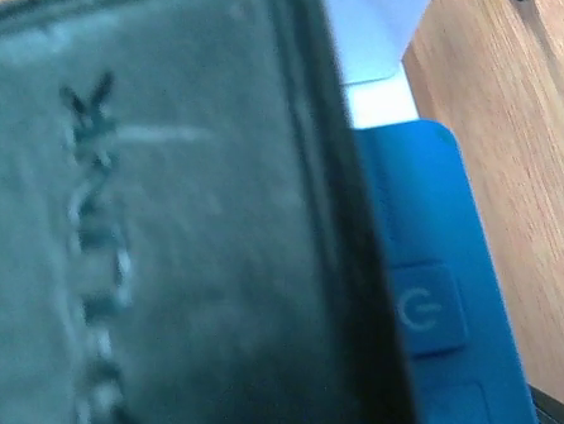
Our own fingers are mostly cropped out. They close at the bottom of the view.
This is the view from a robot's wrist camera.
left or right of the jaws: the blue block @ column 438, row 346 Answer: right
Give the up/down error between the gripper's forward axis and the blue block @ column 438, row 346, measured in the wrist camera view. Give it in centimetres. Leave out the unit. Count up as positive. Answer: 2.8
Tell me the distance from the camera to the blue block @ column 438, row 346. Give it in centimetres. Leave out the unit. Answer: 6.7
